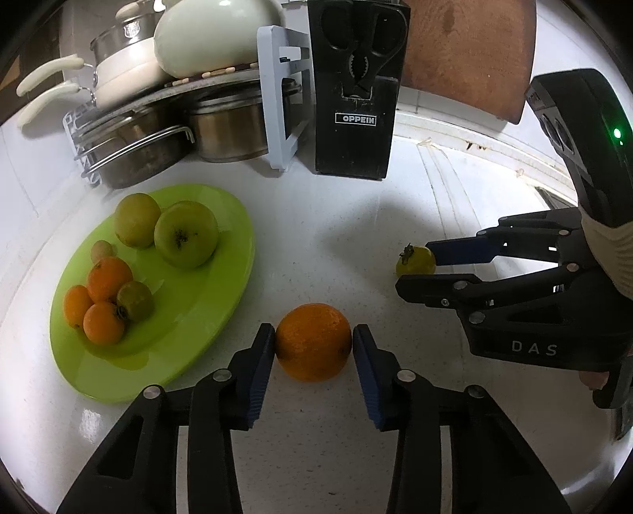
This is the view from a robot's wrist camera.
viewer distance to the green plate at <222, 301> ... 0.143 m
the orange at <313, 341> / the green plate at <222, 301> distance ... 0.068 m
range delta the black knife block at <356, 99> minus the orange at <313, 341> ... 0.091 m
farther of the point at <335, 249> and the point at <396, 411> ... The point at <335, 249>
the point at <306, 437> vs the point at <376, 418> depth delta ... 0.040 m
